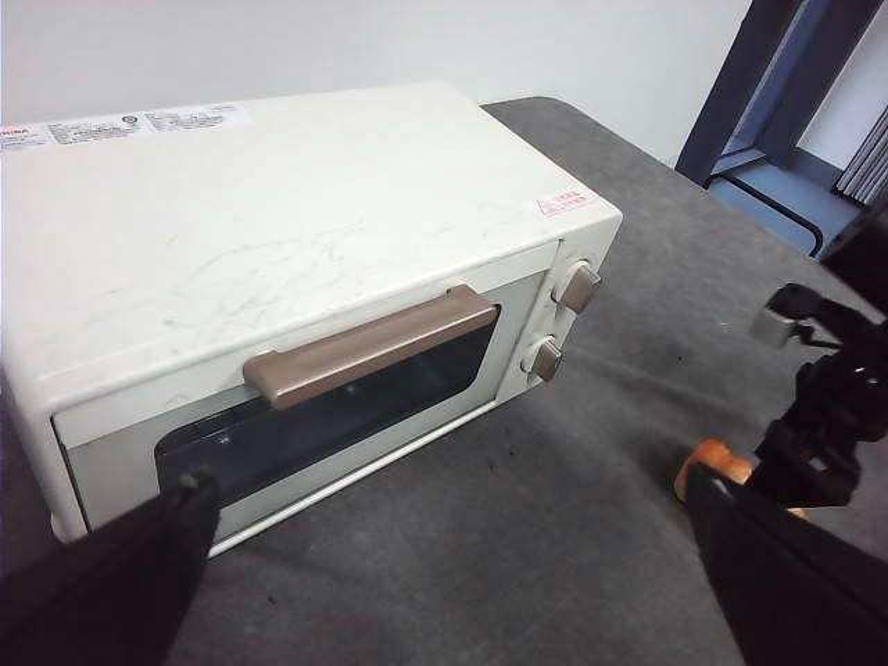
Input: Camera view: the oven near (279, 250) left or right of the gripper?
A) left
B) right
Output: A) left
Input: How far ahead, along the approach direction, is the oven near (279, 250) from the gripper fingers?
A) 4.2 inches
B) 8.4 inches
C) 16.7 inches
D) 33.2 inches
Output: B) 8.4 inches
